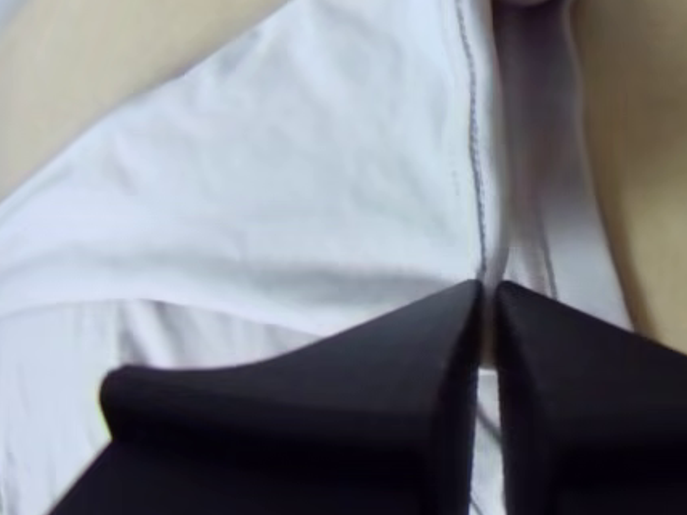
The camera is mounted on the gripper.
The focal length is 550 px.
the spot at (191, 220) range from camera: 21.5 centimeters
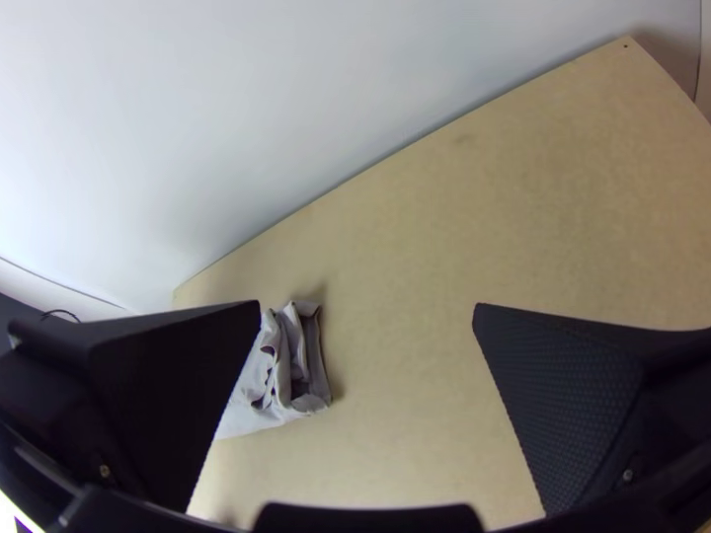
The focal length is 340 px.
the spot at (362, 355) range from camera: 43.5 centimeters
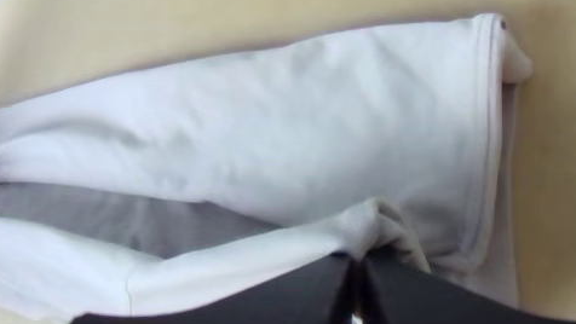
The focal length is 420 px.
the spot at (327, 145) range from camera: 20.2 centimeters
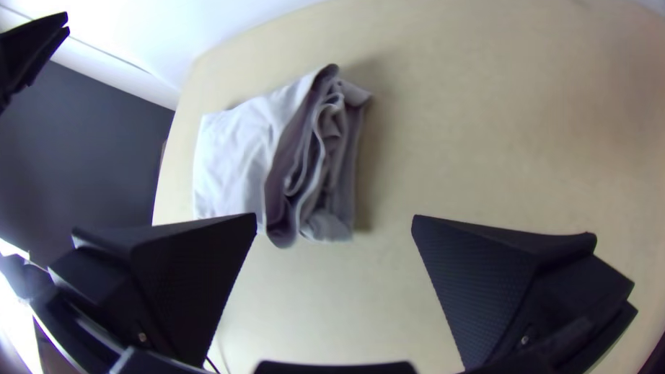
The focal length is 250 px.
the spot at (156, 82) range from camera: 77.6 centimeters
